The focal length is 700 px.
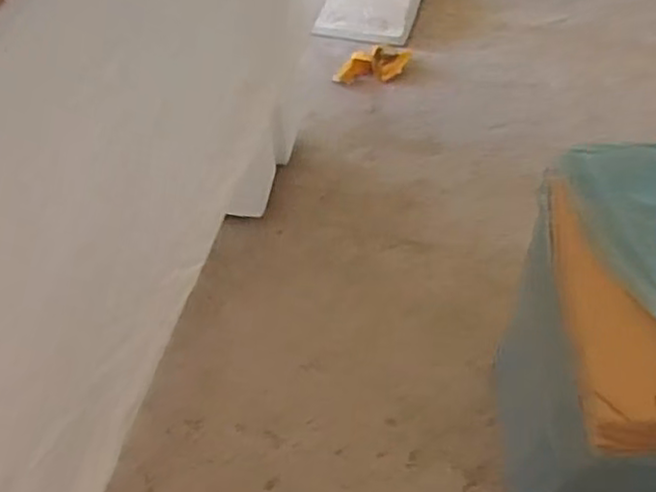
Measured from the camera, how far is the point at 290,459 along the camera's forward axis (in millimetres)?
1022

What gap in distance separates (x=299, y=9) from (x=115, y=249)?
0.63 m

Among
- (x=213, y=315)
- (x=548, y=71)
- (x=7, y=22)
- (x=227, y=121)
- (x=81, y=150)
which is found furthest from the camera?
(x=548, y=71)

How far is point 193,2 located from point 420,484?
70.4 centimetres

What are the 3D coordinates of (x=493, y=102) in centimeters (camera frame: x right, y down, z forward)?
(36.2, -31.4, 152.0)

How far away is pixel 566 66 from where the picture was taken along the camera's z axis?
63.75 inches

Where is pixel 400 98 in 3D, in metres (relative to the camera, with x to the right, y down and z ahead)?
(0.158, -0.318, 1.509)

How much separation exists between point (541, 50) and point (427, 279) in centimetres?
75.4

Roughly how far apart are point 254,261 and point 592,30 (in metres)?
1.08

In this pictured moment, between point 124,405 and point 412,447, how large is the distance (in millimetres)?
446

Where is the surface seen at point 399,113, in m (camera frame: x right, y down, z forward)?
(0.153, -0.283, 1.489)

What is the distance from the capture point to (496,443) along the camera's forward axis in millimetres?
1050

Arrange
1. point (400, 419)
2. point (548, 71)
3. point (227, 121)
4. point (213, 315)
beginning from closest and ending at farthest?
point (227, 121) < point (400, 419) < point (213, 315) < point (548, 71)

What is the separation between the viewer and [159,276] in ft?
2.70

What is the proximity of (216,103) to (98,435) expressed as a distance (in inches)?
16.62

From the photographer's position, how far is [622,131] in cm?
138.1

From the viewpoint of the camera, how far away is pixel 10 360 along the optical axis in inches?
22.85

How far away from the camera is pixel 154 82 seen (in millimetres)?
726

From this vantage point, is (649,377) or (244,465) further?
(244,465)

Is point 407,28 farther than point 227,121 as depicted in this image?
Yes

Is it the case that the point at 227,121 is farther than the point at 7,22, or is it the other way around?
the point at 227,121

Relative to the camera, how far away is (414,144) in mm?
1445

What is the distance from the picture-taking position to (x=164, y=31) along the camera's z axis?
723 mm
